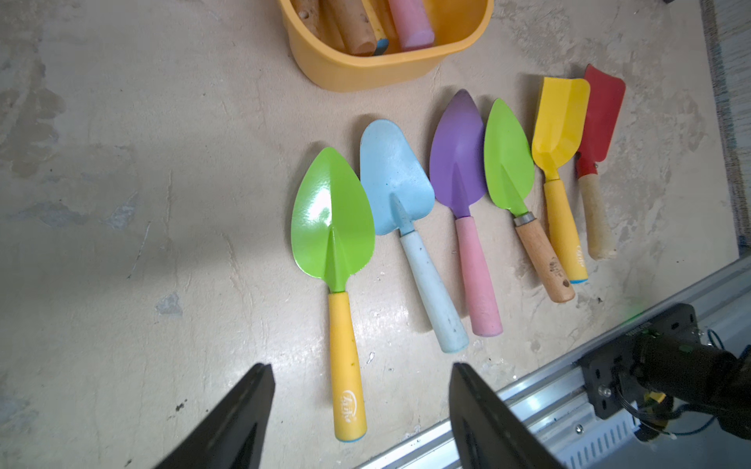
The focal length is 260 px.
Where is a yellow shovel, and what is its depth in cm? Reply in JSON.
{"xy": [561, 113], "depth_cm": 27.4}
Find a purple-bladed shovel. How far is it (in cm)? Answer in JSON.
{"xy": [457, 170], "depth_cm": 25.5}
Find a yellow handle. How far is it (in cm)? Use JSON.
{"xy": [350, 425], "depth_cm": 19.9}
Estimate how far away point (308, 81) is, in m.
0.224
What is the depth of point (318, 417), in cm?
22.4
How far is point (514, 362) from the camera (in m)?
0.279
